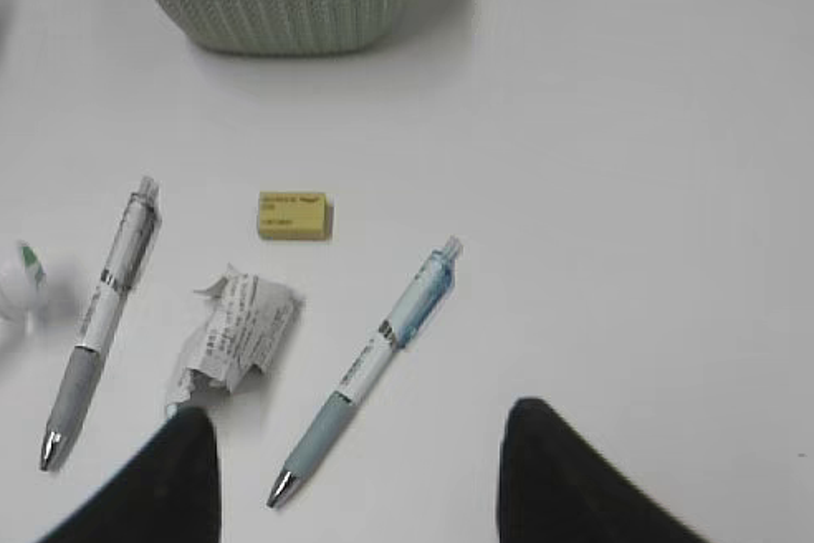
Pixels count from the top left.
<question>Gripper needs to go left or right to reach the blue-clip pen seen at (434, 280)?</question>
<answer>right</answer>
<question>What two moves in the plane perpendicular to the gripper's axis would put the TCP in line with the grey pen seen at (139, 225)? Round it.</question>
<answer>left by 10 centimetres, then down by 6 centimetres</answer>
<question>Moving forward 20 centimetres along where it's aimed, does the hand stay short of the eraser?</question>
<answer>yes</answer>
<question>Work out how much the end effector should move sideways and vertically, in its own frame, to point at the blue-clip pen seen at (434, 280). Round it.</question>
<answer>right by 4 centimetres, then down by 7 centimetres</answer>
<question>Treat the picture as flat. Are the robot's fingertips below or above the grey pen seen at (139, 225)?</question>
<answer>below</answer>
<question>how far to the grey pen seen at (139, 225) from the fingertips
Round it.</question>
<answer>roughly 29 centimetres</answer>
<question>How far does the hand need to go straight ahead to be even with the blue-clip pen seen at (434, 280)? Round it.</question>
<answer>roughly 23 centimetres</answer>
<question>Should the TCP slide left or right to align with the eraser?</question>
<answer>left</answer>
